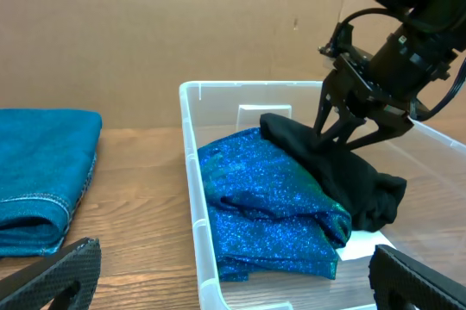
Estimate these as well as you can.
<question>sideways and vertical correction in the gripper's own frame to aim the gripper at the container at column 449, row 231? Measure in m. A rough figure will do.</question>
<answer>Right by 0.24 m / down by 0.14 m</answer>
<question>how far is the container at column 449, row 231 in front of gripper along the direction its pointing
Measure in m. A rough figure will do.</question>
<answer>0.17 m</answer>
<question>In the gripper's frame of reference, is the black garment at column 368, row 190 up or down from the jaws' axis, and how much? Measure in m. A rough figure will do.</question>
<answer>Down by 0.10 m</answer>
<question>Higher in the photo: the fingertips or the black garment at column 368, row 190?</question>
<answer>The black garment at column 368, row 190</answer>
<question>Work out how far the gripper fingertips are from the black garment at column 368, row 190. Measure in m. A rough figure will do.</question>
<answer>0.26 m</answer>
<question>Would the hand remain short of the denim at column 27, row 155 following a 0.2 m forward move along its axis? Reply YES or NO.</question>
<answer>YES</answer>
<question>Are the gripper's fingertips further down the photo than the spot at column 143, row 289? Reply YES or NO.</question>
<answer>NO</answer>
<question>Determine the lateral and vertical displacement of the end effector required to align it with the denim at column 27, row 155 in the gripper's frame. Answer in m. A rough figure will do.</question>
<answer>Left by 0.28 m / down by 0.09 m</answer>
